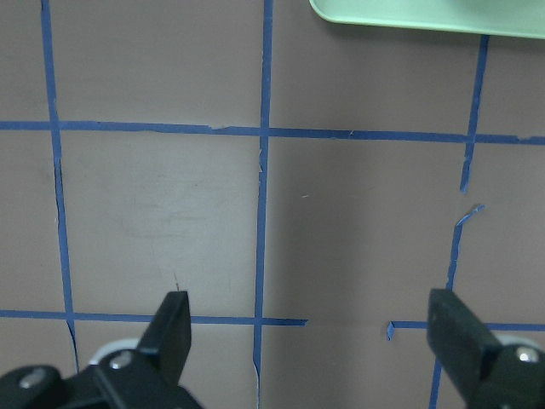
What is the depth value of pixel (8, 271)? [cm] It's 48.7 centimeters away.
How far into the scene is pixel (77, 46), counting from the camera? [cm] It's about 43.2 centimeters away.
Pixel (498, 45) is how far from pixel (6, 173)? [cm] Roughly 57.5 centimeters.
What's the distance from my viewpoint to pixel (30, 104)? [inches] Roughly 17.5 inches from the viewpoint.
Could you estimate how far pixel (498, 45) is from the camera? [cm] I'd say 43.6 centimeters.
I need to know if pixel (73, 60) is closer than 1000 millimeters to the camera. yes
